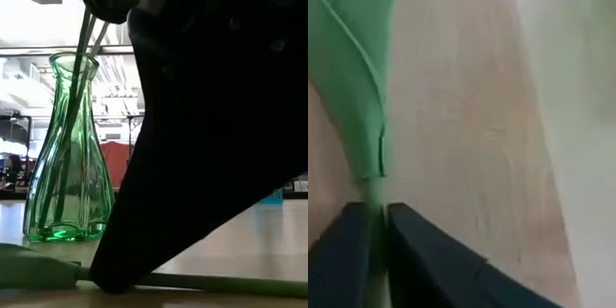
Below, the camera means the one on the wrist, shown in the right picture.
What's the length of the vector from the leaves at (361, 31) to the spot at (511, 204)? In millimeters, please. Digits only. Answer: 48
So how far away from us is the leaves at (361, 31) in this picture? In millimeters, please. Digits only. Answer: 100
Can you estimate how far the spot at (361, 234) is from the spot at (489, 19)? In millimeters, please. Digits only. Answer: 57
